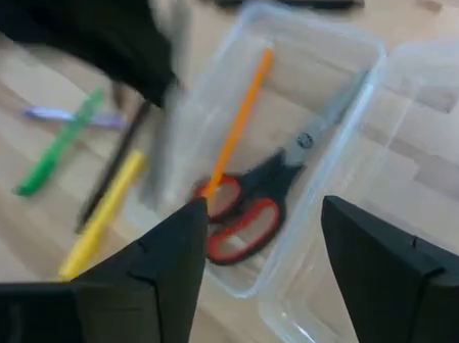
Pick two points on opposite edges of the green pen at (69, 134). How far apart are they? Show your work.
True size ≈ 13.0 cm
Endpoints: (21, 195), (103, 93)
Size in the image = √((103 − 21)² + (195 − 93)²) = 131 px
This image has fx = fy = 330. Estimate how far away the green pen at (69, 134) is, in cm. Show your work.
Distance from the camera = focal length × true size / size in the image = 330 × 13.0 / 131 = 32.7 cm
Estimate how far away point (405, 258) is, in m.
0.07
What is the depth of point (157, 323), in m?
0.06
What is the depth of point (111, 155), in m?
0.32
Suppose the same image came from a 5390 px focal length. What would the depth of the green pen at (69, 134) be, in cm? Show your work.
Distance from the camera = focal length × true size / size in the image = 5390 × 13.0 / 131 = 534.9 cm
